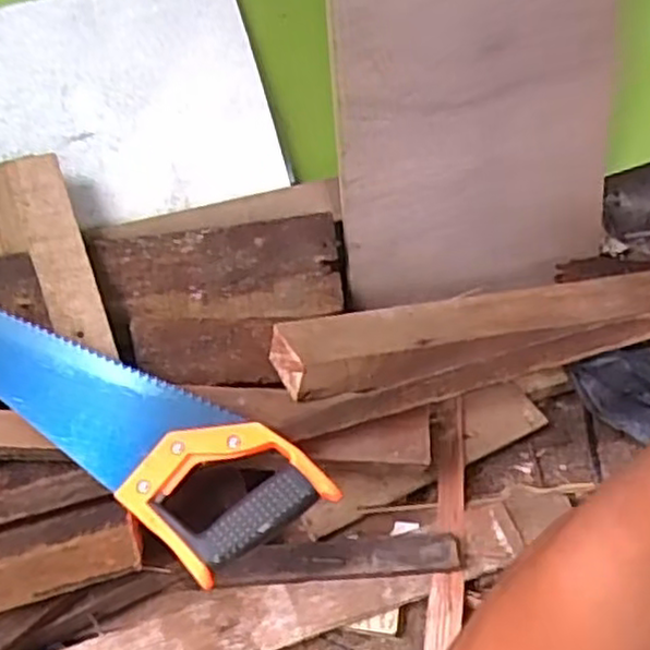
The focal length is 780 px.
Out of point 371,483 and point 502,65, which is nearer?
point 371,483

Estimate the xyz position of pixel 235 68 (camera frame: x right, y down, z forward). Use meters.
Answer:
(-0.089, -0.252, 0.773)

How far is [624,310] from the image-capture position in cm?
78.3

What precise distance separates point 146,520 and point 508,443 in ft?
1.273

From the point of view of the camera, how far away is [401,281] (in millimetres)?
837

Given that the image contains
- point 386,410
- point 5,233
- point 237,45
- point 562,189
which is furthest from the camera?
point 562,189

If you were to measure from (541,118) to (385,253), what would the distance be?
0.772ft

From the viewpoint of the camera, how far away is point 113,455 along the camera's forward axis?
0.595m

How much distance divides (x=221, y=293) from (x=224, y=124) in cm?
17.0

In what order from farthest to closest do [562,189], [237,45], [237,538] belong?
[562,189]
[237,45]
[237,538]

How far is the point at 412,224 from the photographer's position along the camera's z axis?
0.820 metres

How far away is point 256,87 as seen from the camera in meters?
0.786

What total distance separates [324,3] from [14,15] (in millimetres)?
285

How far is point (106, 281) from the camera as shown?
2.340 ft

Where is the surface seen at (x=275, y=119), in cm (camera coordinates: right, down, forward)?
(-5.3, -21.7, 83.1)

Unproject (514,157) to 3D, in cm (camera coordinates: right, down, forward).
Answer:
(20.6, -18.3, 87.5)

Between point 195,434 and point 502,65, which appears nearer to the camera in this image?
point 195,434

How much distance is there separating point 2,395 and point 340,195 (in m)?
0.373

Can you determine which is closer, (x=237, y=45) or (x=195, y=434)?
(x=195, y=434)

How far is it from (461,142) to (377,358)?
287mm

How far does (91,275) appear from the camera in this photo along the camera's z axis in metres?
0.685

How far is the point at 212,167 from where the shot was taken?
2.563 ft

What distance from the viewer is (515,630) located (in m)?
0.367
